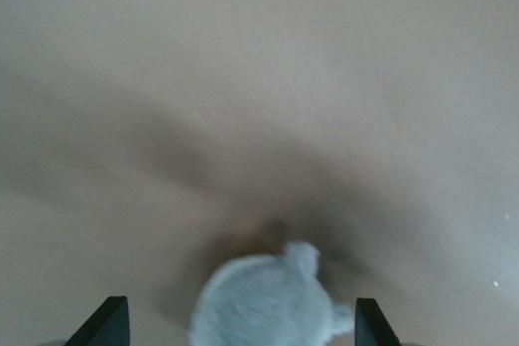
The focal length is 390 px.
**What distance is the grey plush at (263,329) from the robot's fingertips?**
The grey plush at (263,329) is 0.053 m away.

